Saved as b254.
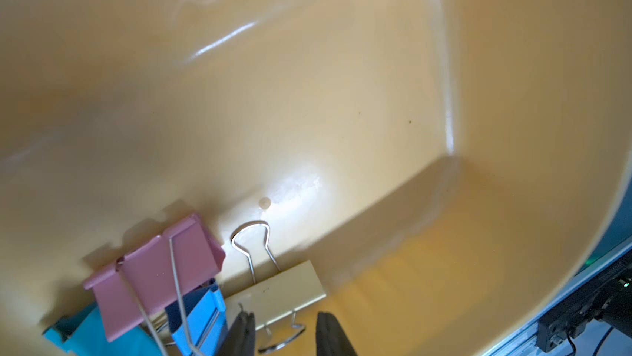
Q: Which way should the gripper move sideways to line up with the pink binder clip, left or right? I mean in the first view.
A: Left
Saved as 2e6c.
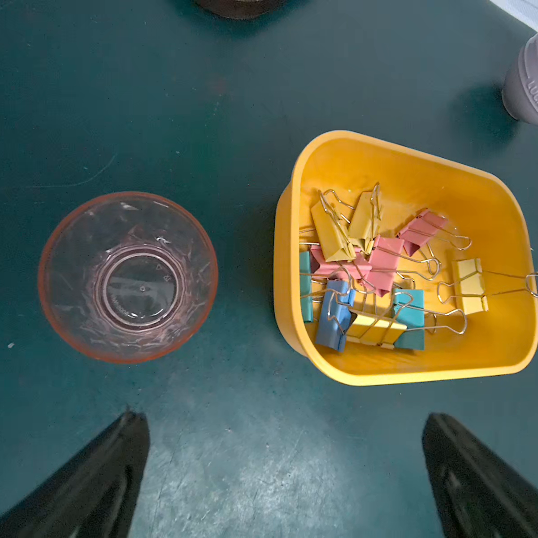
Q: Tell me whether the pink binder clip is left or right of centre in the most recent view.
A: Right
